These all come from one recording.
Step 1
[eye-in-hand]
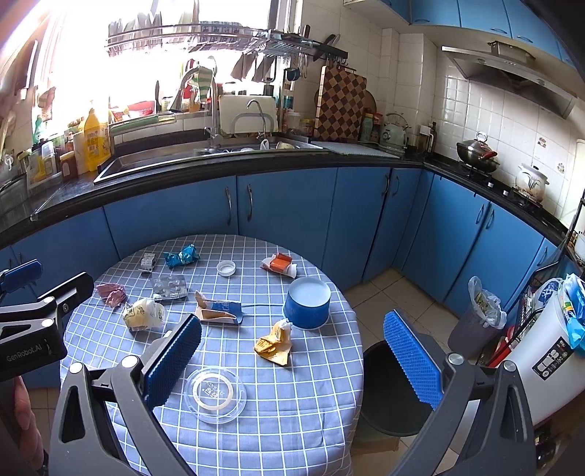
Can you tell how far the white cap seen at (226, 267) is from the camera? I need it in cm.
46.0 centimeters
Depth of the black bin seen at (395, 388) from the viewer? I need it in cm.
47.9 centimeters
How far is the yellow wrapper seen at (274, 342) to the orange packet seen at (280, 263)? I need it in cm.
17.2 centimeters
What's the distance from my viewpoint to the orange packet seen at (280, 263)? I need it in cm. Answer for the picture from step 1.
44.5 centimeters
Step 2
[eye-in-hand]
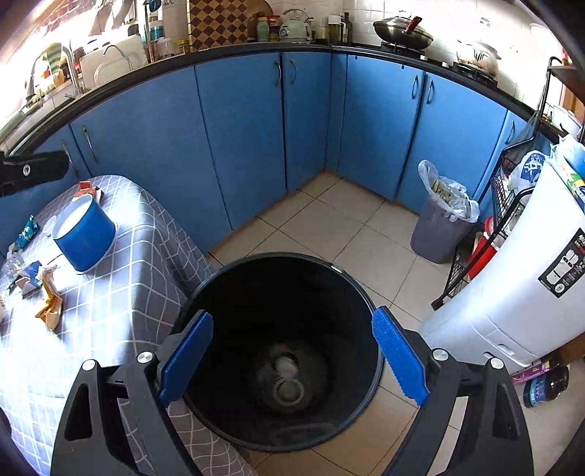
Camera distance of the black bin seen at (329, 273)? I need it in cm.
24.7 centimeters
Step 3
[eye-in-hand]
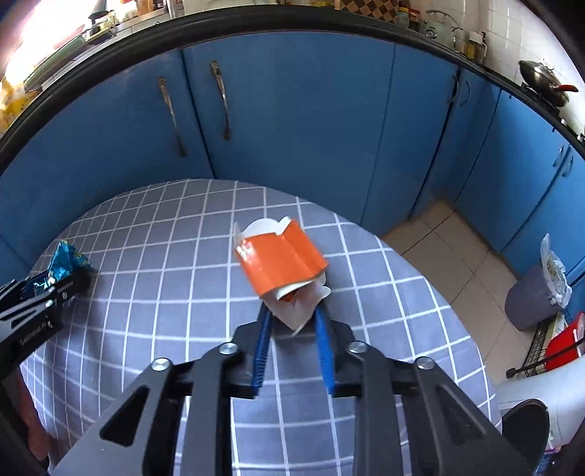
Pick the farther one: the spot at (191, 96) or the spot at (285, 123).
the spot at (285, 123)
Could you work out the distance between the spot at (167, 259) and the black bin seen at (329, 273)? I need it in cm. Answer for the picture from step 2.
18.8 centimeters
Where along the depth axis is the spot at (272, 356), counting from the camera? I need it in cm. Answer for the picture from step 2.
37.7 centimeters
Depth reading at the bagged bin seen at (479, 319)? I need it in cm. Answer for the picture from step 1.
74.5 centimeters
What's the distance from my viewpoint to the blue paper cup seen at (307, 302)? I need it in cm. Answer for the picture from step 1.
33.9 centimeters
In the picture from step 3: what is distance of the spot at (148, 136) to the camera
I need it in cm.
20.3 centimeters
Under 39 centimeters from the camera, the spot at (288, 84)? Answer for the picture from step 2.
no
